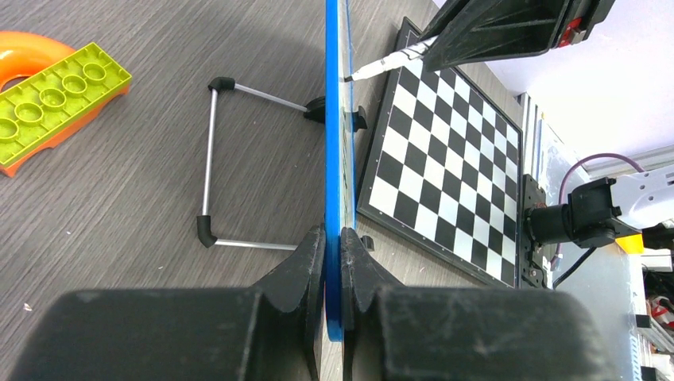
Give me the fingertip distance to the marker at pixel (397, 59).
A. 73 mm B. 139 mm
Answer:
B
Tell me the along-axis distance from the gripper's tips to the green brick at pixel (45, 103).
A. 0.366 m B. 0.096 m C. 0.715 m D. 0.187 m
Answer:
B
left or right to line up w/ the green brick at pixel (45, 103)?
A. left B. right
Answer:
A
